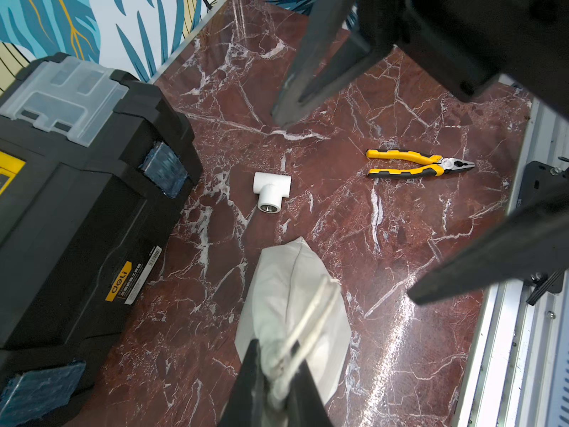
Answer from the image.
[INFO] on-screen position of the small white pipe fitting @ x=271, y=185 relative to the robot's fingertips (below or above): above
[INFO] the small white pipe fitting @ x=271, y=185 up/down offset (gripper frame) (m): 0.052 down
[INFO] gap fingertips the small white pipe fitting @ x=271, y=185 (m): 0.309
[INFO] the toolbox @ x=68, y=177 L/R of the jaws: left
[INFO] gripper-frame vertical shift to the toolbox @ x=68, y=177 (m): 0.009 up
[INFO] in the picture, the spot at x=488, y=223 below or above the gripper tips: above
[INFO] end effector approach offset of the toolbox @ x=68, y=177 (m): 0.168
